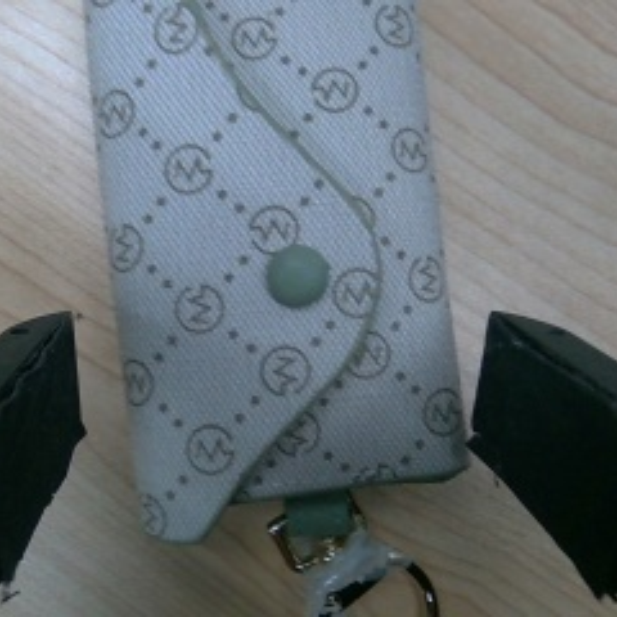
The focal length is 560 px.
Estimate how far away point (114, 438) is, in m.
0.120
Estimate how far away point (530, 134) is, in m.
0.122
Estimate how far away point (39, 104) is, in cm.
12.1
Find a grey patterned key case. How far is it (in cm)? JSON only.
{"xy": [271, 263], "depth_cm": 9.5}
